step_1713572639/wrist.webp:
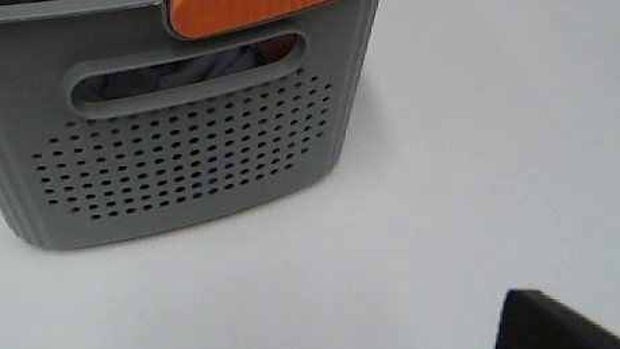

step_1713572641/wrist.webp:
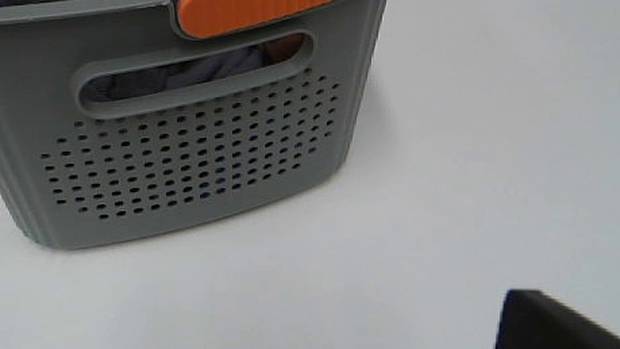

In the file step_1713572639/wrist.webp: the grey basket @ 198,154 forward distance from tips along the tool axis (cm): 25.2
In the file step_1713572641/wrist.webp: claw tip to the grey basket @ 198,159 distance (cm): 25.9
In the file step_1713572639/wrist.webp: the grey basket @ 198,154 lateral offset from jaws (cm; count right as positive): -1.7
